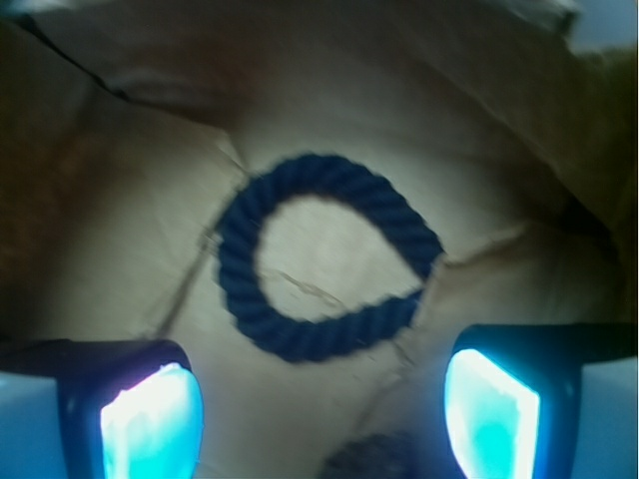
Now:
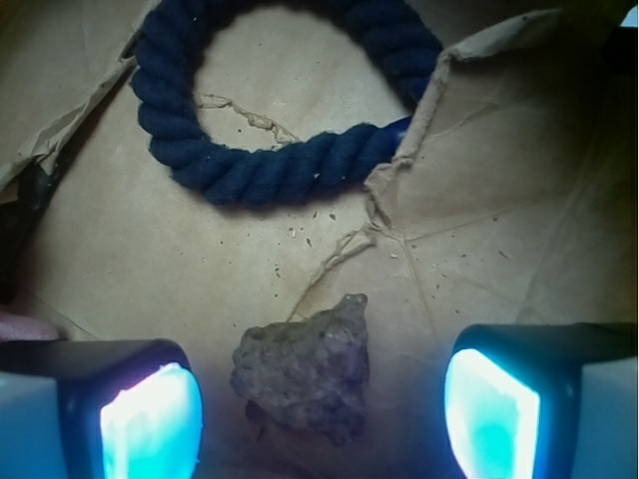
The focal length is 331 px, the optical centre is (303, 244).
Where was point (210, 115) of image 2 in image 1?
[271, 286]
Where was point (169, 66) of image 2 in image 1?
[242, 262]
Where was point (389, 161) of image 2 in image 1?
[411, 326]
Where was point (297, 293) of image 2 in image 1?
[353, 419]
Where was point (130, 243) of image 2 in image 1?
[222, 389]
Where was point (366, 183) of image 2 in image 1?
[397, 342]
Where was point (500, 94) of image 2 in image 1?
[482, 271]
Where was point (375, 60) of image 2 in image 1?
[389, 239]
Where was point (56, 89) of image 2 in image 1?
[143, 267]
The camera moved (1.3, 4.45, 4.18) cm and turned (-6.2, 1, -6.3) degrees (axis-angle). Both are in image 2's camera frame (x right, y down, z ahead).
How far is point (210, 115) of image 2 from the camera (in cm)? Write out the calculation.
Match in image 1: (271, 286)
Lens distortion: small
Corrected for the turn = (271, 286) rotated by (6.2, -1, 6.3) degrees = (263, 246)
Shift in y = 246 - 115 = 131 px
Pixels from centre = 246 - 244 = 2 px
Depth = (focal length * move down - pixels from centre * move ahead) / shift = (331 * 4.45 - 2 * 4.18) / 131 = (1472.95 - 8.36) / 131 = 1464.59 / 131 = 11.2 cm
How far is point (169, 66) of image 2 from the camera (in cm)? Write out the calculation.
Match in image 1: (242, 262)
Lens distortion: too large to triangulate
Depth by eye ~ 9.8 cm
